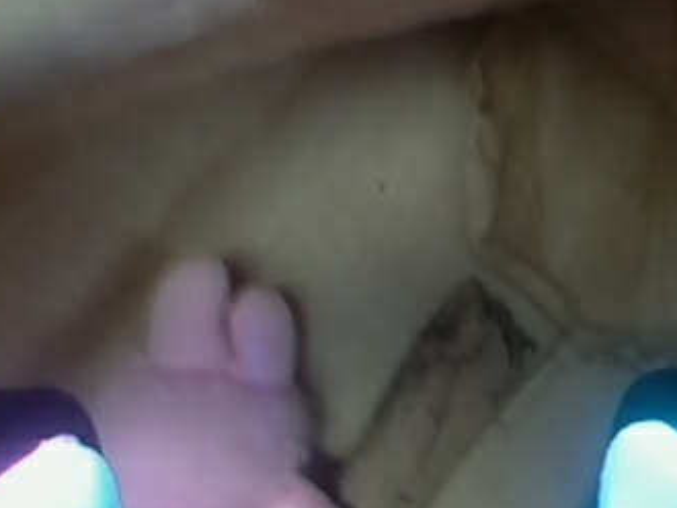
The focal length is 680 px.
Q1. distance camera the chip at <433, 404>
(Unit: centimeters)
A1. 13.7 cm

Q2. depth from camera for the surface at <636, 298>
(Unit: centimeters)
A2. 14.6 cm

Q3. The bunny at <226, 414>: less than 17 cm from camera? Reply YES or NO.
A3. YES

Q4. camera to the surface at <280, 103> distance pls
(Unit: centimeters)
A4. 14.1 cm

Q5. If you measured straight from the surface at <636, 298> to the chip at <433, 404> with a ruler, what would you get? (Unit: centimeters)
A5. 5.0 cm

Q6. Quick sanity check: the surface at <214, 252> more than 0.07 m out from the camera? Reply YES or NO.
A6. YES

